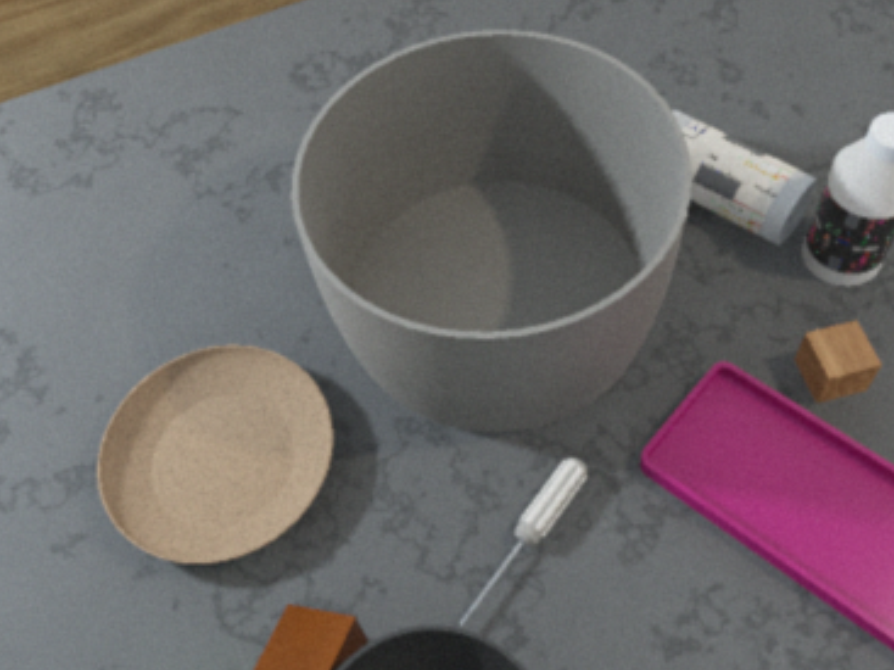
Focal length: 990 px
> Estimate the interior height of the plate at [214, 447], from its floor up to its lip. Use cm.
2.0
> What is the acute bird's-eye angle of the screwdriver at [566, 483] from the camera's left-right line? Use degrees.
53
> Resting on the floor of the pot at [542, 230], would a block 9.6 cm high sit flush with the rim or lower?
yep
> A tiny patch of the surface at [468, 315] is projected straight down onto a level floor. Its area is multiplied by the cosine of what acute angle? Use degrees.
0
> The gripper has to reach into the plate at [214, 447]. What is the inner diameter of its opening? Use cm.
16.5
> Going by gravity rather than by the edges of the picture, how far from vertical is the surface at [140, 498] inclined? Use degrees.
66
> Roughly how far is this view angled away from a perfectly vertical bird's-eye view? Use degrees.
32
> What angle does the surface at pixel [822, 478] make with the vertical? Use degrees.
90
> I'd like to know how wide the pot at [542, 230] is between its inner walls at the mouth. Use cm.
24.8
